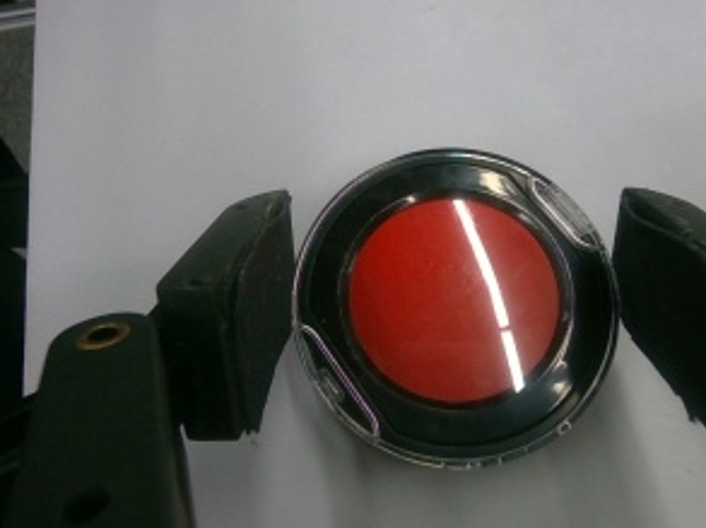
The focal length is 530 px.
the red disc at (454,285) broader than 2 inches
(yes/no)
no
